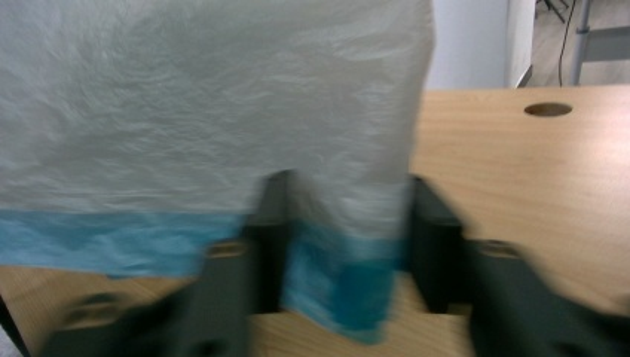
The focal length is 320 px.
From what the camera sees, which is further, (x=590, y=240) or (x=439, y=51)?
(x=439, y=51)

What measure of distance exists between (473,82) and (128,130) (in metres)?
1.912

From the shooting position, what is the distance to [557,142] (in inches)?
13.28

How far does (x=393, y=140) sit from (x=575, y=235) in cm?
21.7

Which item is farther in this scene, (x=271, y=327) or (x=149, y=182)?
(x=271, y=327)

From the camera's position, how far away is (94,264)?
0.437ft

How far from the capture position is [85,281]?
1.048ft

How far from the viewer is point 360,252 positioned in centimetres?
8.7

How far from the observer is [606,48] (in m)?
1.442

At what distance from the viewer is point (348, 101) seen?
10.7 cm

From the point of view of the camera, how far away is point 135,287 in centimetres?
29.1

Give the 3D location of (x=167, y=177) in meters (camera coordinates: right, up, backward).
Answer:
(-0.061, 0.000, -0.133)

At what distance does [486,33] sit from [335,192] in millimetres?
1853

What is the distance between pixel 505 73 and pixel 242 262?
1.969 metres

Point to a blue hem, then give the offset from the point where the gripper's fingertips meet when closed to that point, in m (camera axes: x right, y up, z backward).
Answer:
[208, 229], offset (-0.048, -0.013, -0.009)

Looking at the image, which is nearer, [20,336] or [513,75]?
[20,336]

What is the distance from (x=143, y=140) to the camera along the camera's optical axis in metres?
0.139

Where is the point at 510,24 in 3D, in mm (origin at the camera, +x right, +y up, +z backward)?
(954, 747, -1560)
